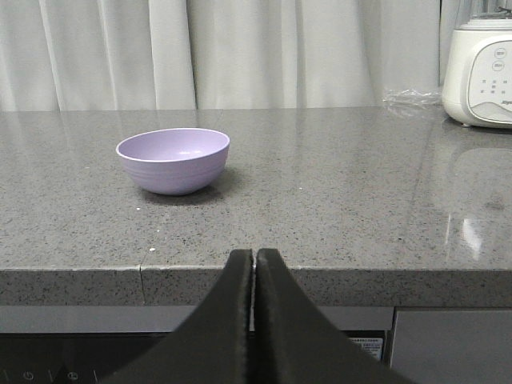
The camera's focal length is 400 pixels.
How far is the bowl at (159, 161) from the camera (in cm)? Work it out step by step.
Physical size ≈ 11.4 cm
Opposite edges: (121, 161), (225, 161)
Size in the image = 225 − 121 = 104 px
Depth = focal length × physical size ÷ size in the image = 400 × 11.4 ÷ 104 = 43.8 cm
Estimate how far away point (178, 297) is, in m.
0.35
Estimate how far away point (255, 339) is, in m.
0.11
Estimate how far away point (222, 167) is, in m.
0.47
